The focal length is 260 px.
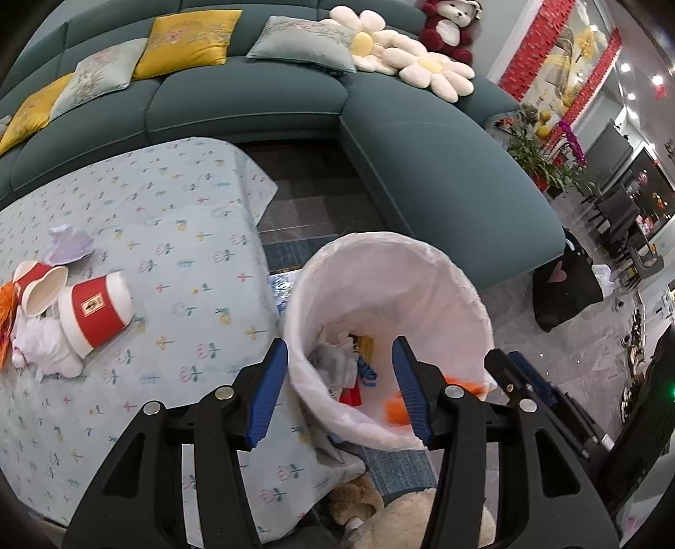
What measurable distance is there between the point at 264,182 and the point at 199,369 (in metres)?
0.416

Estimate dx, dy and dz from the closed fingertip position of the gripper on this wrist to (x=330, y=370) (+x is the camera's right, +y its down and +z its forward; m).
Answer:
(-0.012, 0.118, 0.265)

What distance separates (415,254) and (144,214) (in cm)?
37.5

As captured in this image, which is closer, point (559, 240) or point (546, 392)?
point (546, 392)

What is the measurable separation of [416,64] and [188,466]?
1.577 metres

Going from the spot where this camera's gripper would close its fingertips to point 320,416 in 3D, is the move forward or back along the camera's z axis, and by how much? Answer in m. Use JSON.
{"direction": "forward", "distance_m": 0.063}

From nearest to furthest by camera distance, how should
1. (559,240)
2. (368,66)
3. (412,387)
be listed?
(412,387) → (559,240) → (368,66)

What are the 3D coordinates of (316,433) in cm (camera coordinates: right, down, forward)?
(-2.5, 18.2, 25.8)

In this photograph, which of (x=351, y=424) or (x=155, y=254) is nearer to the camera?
(x=351, y=424)

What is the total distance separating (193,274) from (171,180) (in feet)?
0.582

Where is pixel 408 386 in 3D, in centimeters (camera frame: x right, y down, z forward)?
(2.8, 4.5, 9.6)

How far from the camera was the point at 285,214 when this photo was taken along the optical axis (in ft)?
3.006

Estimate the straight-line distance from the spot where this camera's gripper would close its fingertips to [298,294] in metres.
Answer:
0.119

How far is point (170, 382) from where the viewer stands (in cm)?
19.5

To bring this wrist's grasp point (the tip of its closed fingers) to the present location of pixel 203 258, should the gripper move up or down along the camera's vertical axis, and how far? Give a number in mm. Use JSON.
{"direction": "up", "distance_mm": 54}

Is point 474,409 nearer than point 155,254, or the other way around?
point 474,409

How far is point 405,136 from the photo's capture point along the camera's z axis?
64.0 centimetres

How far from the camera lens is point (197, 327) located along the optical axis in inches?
9.07

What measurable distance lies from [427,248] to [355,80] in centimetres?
91.5

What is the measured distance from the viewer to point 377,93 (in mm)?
787

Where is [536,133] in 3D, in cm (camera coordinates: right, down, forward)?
(184.8, -131.4, 161.8)

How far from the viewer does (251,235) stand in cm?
31.2

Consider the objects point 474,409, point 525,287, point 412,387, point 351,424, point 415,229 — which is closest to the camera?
point 474,409

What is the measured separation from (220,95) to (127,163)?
48.6 centimetres

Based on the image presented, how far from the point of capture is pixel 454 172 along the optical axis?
60.0 centimetres

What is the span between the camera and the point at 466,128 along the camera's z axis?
825mm

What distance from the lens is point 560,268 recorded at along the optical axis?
0.893 metres
